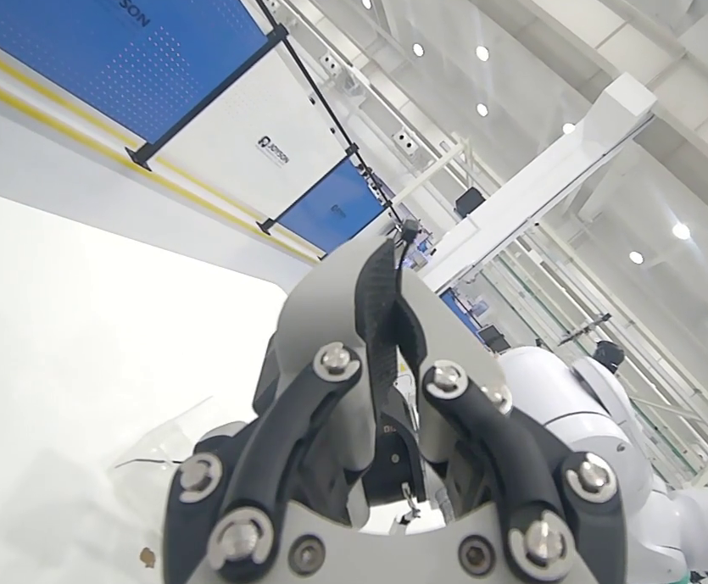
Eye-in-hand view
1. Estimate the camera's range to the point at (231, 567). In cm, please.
Estimated at 6.0 cm.
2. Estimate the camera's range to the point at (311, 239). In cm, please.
Estimated at 459.4 cm.
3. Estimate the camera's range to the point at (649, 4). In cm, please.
Estimated at 311.6 cm.
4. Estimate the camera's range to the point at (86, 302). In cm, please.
Estimated at 40.5 cm.
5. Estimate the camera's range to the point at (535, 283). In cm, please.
Estimated at 591.6 cm.
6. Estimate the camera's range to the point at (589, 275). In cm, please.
Estimated at 558.2 cm.
